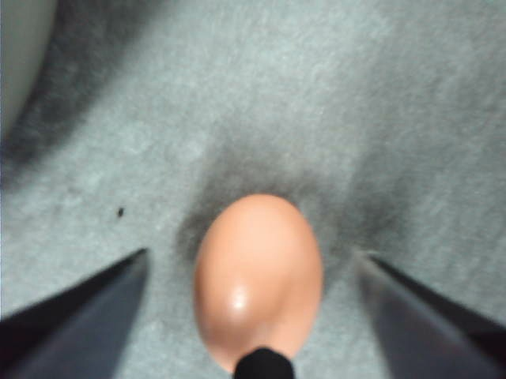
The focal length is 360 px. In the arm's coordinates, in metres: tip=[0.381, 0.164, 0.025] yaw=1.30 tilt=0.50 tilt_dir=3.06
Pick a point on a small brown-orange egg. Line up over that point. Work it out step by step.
Small brown-orange egg: at (258, 276)
Where the gripper would land: (259, 257)
Error right in the image ~ 0.002 m
Error up in the image ~ -0.004 m
Image right, in the arm's axes = (cos(yaw), sin(yaw)) = (cos(1.30), sin(1.30)) = (0.267, 0.964)
Image up, in the arm's axes = (-sin(yaw), cos(yaw)) = (-0.964, 0.267)
Move = error right * image right + error up * image up = 0.002 * (0.267, 0.964) + (-0.004) * (-0.964, 0.267) = (0.004, 0.001) m
Goal = tip + move = (0.381, 0.164) + (0.004, 0.001) = (0.385, 0.165) m
Length of the move = sqrt(0.004**2 + 0.001**2) = 0.004 m
Lined up to begin with (within 0.02 m)? 0.004 < 0.02, so yes
